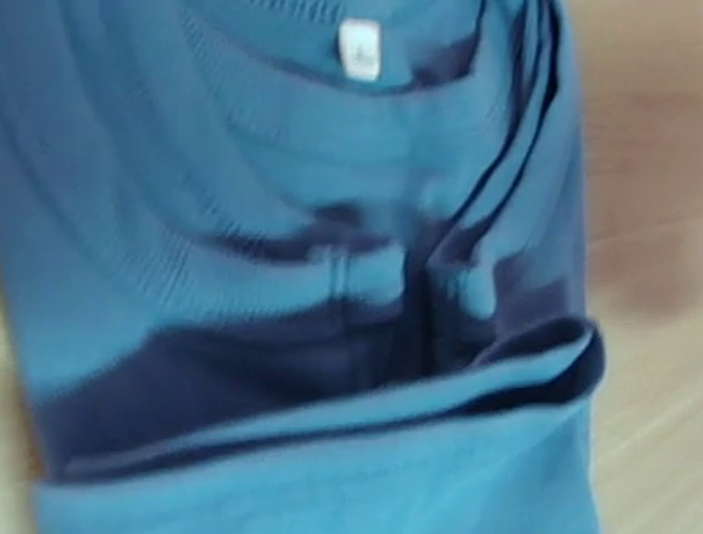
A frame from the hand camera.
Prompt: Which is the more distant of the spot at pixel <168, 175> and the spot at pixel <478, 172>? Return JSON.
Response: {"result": "spot at pixel <478, 172>"}

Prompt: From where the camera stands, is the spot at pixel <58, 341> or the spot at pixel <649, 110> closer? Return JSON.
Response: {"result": "spot at pixel <58, 341>"}

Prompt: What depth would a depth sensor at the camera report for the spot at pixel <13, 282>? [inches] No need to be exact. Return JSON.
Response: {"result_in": 6}

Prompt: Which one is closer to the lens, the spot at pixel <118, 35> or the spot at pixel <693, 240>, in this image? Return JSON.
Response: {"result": "spot at pixel <118, 35>"}

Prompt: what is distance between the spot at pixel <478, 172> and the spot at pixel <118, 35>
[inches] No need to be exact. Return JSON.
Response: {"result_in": 5}

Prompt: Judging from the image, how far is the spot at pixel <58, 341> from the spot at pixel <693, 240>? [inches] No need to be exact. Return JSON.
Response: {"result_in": 11}

